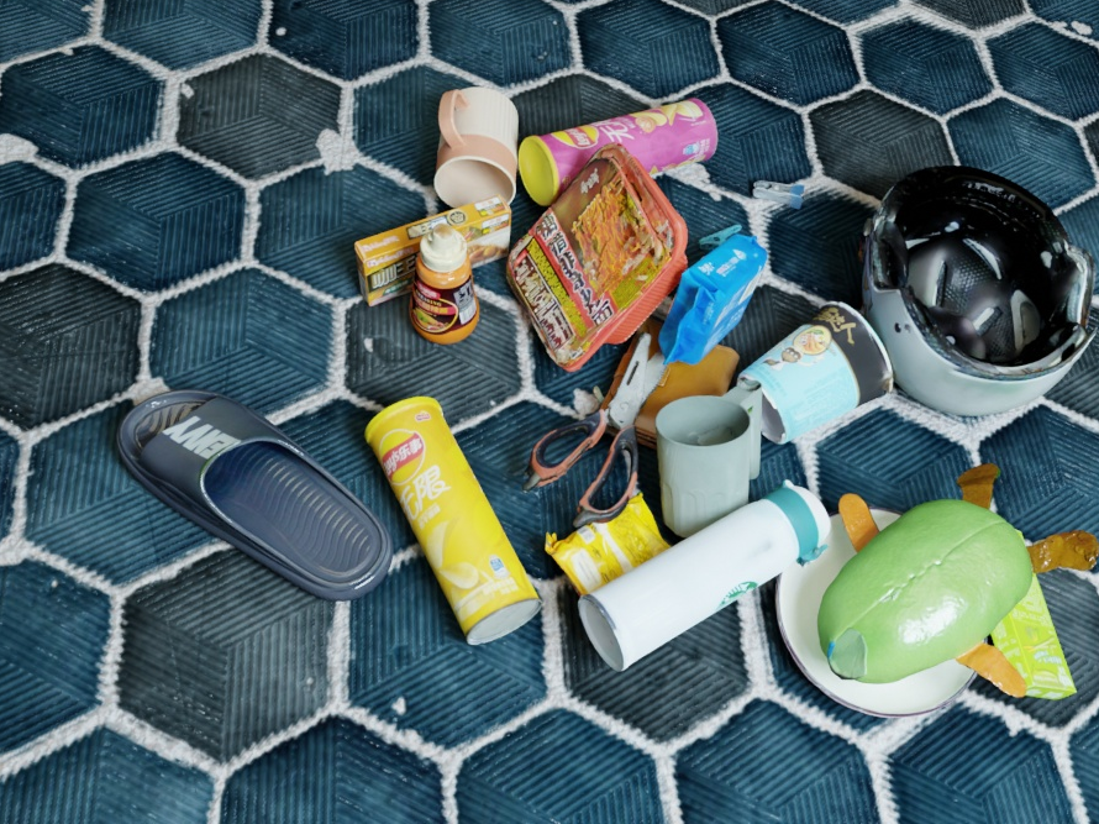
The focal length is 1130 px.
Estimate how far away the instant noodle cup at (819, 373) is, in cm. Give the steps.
Edges: (761, 433), (879, 338)
Actual span across the view ≈ 14.5 cm
Span in pixels = √((879 - 761)² + (433 - 338)²) = 151 px
Depth = focal length · actual span / span in pixels = 1130 · 14.5 / 151 = 108.5 cm
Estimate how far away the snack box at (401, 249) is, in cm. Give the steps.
Edges: (358, 275), (510, 224)
Actual span across the view ≈ 15.7 cm
Span in pixels = √((510 - 358)² + (275 - 224)²) = 160 px
Depth = focal length · actual span / span in pixels = 1130 · 15.7 / 160 = 110.9 cm
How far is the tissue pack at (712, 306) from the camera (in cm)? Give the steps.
Edges: (740, 232), (680, 362)
Actual span across the view ≈ 13.8 cm
Span in pixels = √((740 - 680)² + (362 - 232)²) = 143 px
Depth = focal length · actual span / span in pixels = 1130 · 13.8 / 143 = 109.0 cm
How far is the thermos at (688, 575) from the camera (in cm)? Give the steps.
Edges: (590, 640), (823, 506)
Actual span across the view ≈ 22.4 cm
Span in pixels = √((823 - 590)² + (640 - 506)²) = 269 px
Depth = focal length · actual span / span in pixels = 1130 · 22.4 / 269 = 94.1 cm
